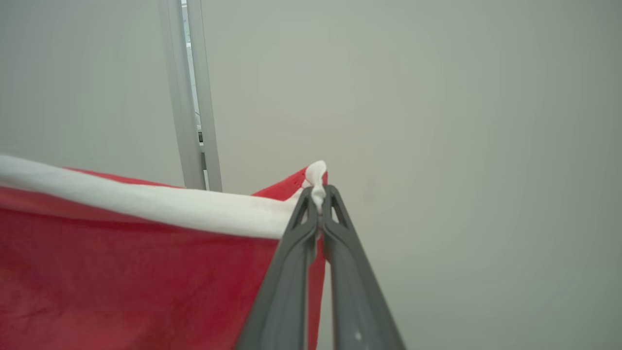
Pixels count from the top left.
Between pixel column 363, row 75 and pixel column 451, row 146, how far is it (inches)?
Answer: 8.5 inches
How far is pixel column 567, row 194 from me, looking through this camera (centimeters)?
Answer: 46.0 centimeters
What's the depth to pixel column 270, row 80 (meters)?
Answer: 0.451 meters
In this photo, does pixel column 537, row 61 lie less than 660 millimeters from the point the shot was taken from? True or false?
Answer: true
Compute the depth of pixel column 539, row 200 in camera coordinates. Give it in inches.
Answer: 18.3 inches
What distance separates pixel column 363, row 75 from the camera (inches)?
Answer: 17.4 inches
